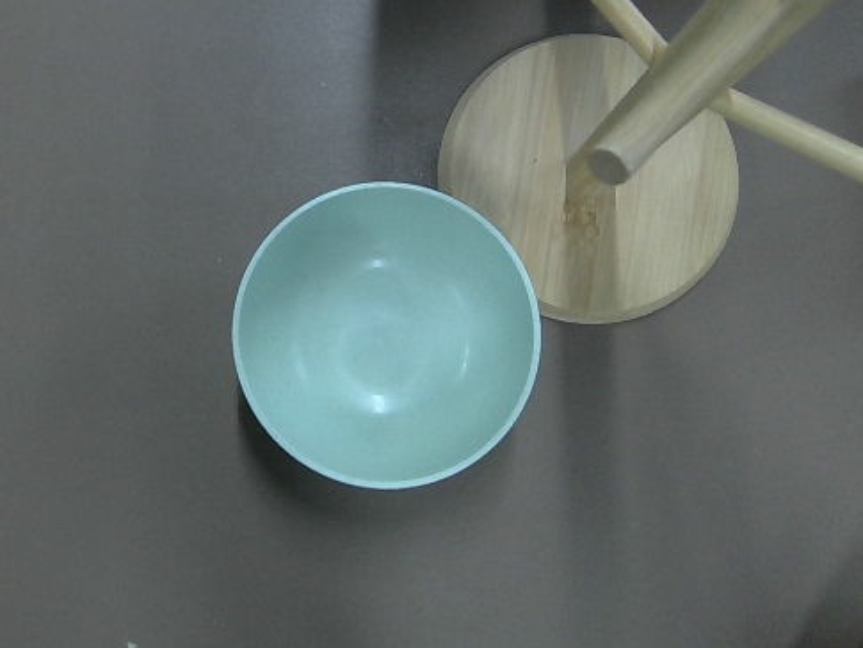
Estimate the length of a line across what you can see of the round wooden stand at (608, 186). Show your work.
Physical size ≈ 14.6 cm
Opposite edges: (505, 60), (690, 286)
Size in pixels = √((690 - 505)² + (286 - 60)²) = 292 px
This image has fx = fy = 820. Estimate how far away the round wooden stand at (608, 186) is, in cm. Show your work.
Depth = focal length × physical size / size in pixels = 820 × 14.6 / 292 = 41.0 cm
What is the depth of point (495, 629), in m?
0.39
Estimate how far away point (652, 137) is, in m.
0.17
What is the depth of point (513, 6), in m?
0.44
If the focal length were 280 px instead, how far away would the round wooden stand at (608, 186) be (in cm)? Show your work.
Depth = focal length × physical size / size in pixels = 280 × 14.6 / 292 = 14.0 cm
